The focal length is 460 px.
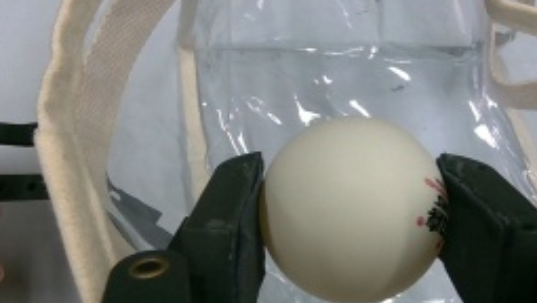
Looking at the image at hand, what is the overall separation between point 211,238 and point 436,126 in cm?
29.5

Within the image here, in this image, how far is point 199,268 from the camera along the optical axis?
0.074 metres

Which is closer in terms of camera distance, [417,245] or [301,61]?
[417,245]

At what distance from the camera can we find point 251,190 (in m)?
0.089

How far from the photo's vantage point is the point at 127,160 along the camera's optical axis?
292 mm

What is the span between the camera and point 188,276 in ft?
0.227

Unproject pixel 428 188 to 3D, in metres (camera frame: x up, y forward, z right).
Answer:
(-0.007, 0.085, 0.031)

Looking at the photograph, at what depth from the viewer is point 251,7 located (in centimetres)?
34.9

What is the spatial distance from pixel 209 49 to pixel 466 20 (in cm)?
21.3

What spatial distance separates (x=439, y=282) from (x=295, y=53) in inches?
7.49

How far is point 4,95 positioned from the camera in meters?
0.299

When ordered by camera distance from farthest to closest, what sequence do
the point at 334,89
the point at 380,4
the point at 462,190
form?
the point at 380,4 → the point at 334,89 → the point at 462,190

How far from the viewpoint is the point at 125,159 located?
29.2cm

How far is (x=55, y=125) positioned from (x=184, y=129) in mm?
190

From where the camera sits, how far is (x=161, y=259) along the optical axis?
7.3 cm

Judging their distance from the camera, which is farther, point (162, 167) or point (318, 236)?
point (162, 167)

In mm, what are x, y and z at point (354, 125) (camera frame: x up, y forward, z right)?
(5, 93, 18)

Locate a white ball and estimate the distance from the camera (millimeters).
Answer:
(352, 208), 82 millimeters
